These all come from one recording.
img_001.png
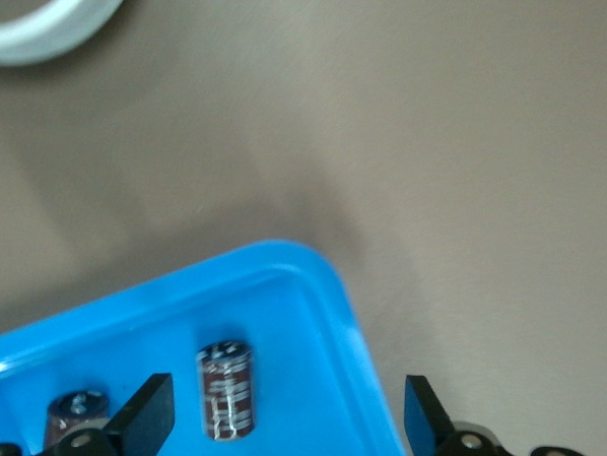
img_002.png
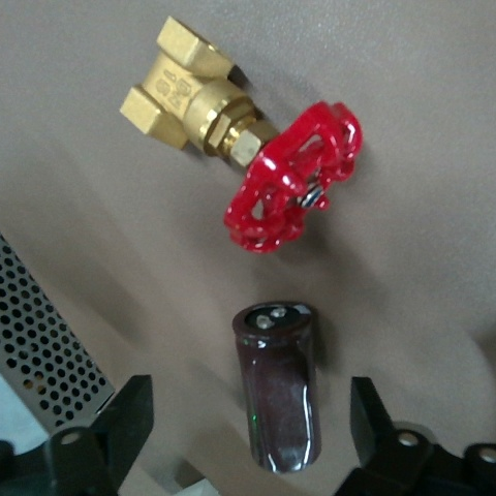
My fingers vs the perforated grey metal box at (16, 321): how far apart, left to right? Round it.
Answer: The TCP must translate sideways to align with the perforated grey metal box at (16, 321), by 4 in left.
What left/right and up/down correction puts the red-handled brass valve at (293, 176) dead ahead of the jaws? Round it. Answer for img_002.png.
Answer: To aim the arm at the red-handled brass valve at (293, 176), jog it 1 in right and 3 in up.
